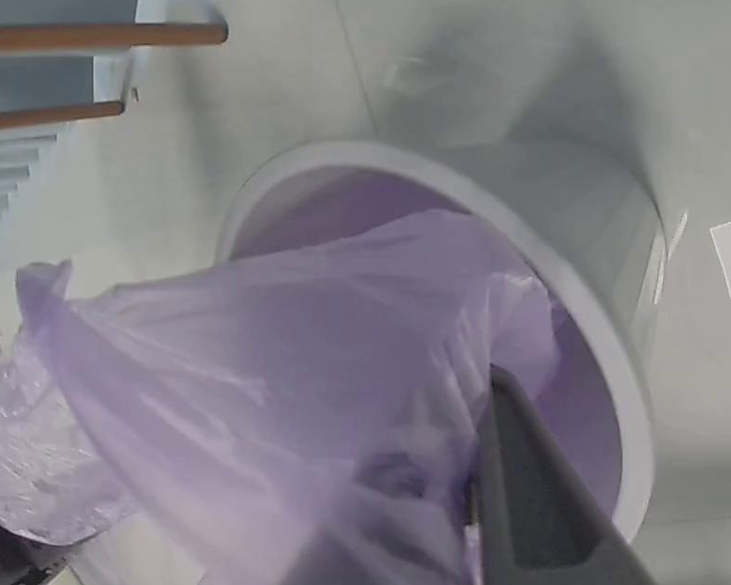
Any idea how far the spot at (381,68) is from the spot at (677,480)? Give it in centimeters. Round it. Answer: 47
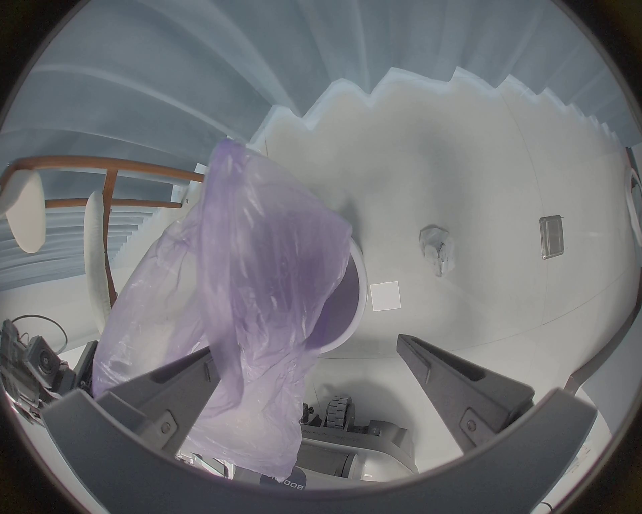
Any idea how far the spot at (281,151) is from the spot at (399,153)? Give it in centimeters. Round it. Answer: 34
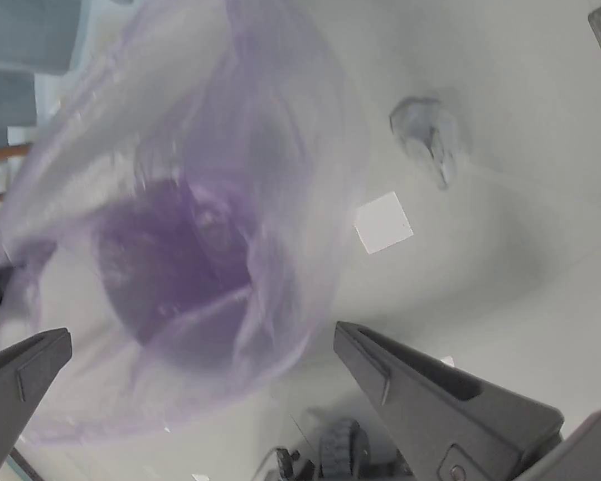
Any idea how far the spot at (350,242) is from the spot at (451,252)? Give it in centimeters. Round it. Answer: 15
